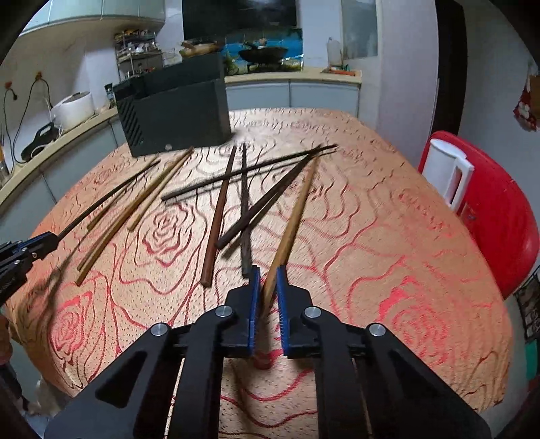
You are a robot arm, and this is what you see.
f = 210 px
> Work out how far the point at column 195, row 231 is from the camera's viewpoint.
17.4 centimetres from the camera.
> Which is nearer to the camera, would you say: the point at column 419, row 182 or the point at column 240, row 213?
That's the point at column 240, row 213.
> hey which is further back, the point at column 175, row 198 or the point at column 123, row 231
The point at column 175, row 198, by depth.
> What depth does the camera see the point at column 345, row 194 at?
It's 20.5 centimetres away.
